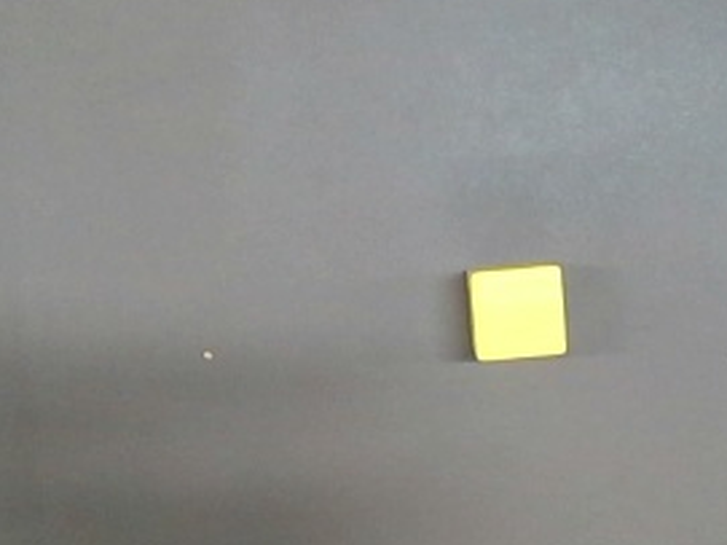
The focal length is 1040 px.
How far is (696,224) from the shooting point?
1.984 ft

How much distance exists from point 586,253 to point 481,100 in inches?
4.26

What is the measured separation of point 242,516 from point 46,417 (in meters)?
0.133

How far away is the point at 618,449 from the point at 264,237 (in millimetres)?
248

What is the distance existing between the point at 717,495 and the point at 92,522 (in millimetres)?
384

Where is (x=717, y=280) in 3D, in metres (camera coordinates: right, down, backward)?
(0.210, 0.005, -0.606)

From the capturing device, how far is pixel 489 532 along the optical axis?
0.624m

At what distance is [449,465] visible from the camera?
623 millimetres

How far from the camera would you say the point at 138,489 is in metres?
0.635

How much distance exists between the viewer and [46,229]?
2.057 ft

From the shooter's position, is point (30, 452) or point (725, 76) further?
point (30, 452)

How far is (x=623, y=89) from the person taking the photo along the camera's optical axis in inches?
23.71

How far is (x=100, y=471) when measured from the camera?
635mm

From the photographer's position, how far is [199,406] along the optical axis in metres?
0.629

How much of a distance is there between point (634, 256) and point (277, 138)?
0.723 feet

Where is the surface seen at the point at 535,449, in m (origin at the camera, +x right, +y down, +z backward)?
(0.104, 0.108, -0.619)

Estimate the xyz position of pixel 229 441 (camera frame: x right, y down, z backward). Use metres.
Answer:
(-0.081, 0.103, -0.629)

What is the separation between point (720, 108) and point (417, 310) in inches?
8.34

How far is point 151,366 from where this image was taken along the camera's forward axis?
629 millimetres
